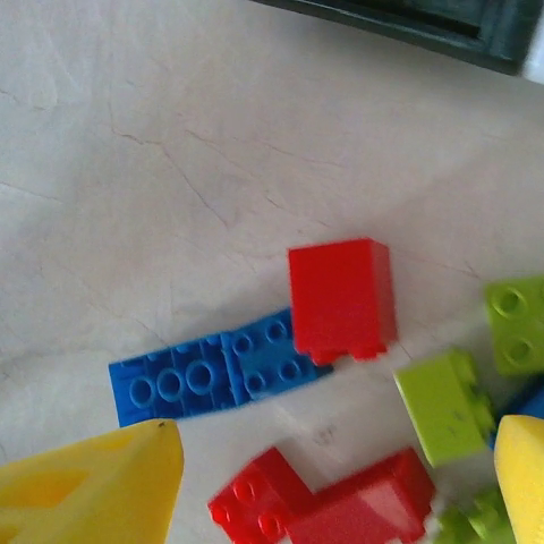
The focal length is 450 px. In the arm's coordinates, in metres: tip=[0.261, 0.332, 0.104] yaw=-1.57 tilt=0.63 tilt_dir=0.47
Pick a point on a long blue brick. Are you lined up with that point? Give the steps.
Long blue brick: pixel (217, 375)
Spot straight below the gripper: (393, 394)
Gap right in the image ≈ -0.077 m
Gap up in the image ≈ 0.003 m
Image right, in the arm's axes = (cos(yaw), sin(yaw)) = (cos(-1.57), sin(-1.57)) = (0.001, -1.000)
Image up, in the arm's axes = (-sin(yaw), cos(yaw)) = (1.000, 0.001)
Move = gap right · image right + gap up · image up = -0.077 · (0.001, -1.000) + 0.003 · (1.000, 0.001) = (0.003, 0.077) m
Target = tip + move = (0.261, 0.332) + (0.003, 0.077) = (0.264, 0.409) m
Distance to move = √(0.003² + 0.077²) = 0.077 m
Lined up (within 0.02 m)? 0.077 ≥ 0.02, so no
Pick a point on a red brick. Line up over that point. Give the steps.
Red brick: pixel (341, 297)
Spot straight below the gripper: (393, 394)
Gap right in the image ≈ -0.018 m
Gap up in the image ≈ 0.033 m
Image right, in the arm's axes = (cos(yaw), sin(yaw)) = (cos(-1.57), sin(-1.57)) = (0.001, -1.000)
Image up, in the arm's axes = (-sin(yaw), cos(yaw)) = (1.000, 0.001)
Move = gap right · image right + gap up · image up = -0.018 · (0.001, -1.000) + 0.033 · (1.000, 0.001) = (0.033, 0.018) m
Target = tip + move = (0.261, 0.332) + (0.033, 0.018) = (0.294, 0.350) m
Distance to move = √(0.033² + 0.018²) = 0.038 m
Lined up already (within 0.02 m)? 0.038 ≥ 0.02, so no
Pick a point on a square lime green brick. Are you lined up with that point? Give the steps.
Square lime green brick: pixel (540, 321)
Spot straight below the gripper: (393, 394)
Gap right in the image ≈ 0.046 m
Gap up in the image ≈ 0.024 m
Image right, in the arm's axes = (cos(yaw), sin(yaw)) = (cos(-1.57), sin(-1.57)) = (0.001, -1.000)
Image up, in the arm's axes = (-sin(yaw), cos(yaw)) = (1.000, 0.001)
Move = gap right · image right + gap up · image up = 0.046 · (0.001, -1.000) + 0.024 · (1.000, 0.001) = (0.024, -0.046) m
Target = tip + move = (0.261, 0.332) + (0.024, -0.046) = (0.285, 0.286) m
Distance to move = √(0.024² + (-0.046)²) = 0.052 m
Lined up (within 0.02 m)? 0.052 ≥ 0.02, so no
